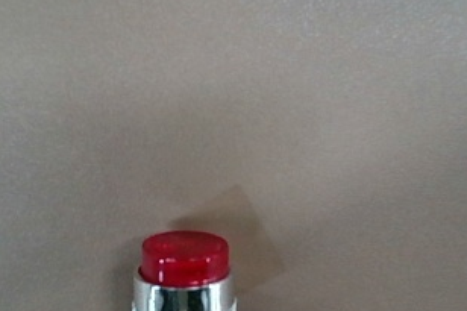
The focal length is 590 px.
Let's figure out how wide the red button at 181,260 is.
0.022 meters

